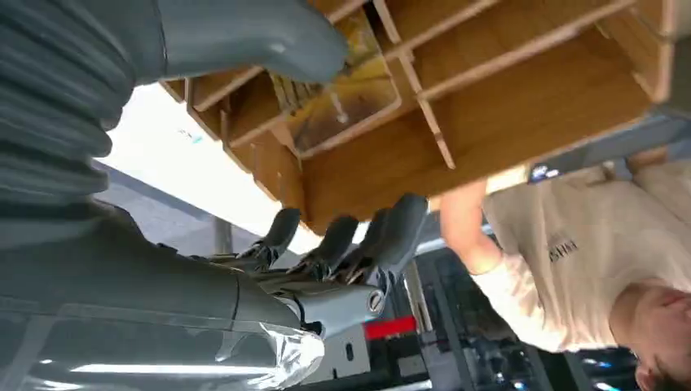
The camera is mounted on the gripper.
Camera distance of the yellowish card at pixel (x=345, y=93) in centimetres? 15.6 cm
Camera distance of the box at pixel (x=489, y=122) in centimetres? 19.8 cm
Camera distance of the surface at (x=559, y=316) in centimetres? 67.3 cm
Camera distance of the surface at (x=553, y=139) in centimetres? 17.8 cm
Camera distance of the surface at (x=605, y=74) in centimetres? 17.8 cm
Camera distance of the surface at (x=531, y=104) in centimetres? 19.0 cm
